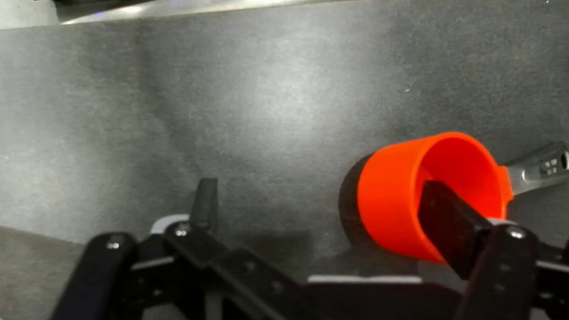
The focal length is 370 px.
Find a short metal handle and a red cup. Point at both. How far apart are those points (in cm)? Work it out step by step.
Short metal handle: at (539, 170), depth ≈ 19.2 cm
Red cup: at (444, 157), depth ≈ 17.3 cm
Offset across the image ≈ 5.9 cm
Depth offset = 19.2 − 17.3 = 1.9 cm
Straight-line distance = √(offset across the image² + depth offset²) = √(5.9² + 1.9²) = 6.2 cm
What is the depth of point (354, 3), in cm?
19.0
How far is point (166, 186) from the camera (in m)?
0.17
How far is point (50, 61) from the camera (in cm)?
17.4
